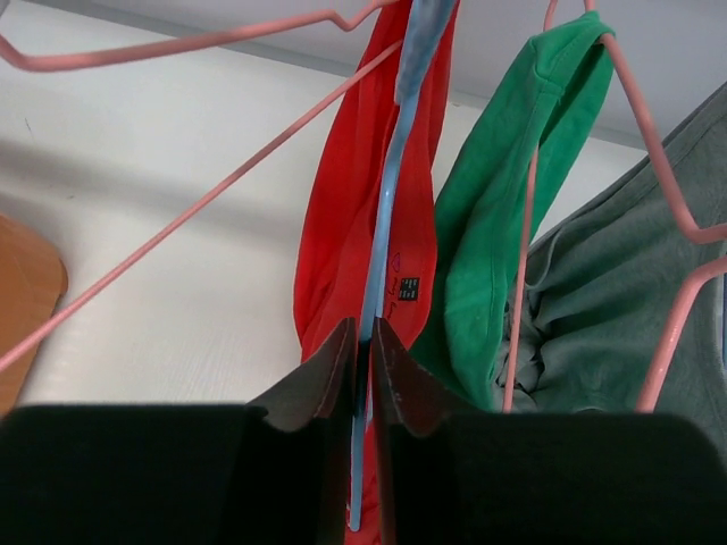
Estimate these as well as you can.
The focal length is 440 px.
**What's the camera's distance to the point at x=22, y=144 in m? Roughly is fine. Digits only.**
0.55

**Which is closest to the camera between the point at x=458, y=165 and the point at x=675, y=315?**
point at x=675, y=315

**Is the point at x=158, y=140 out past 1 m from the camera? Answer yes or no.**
No.

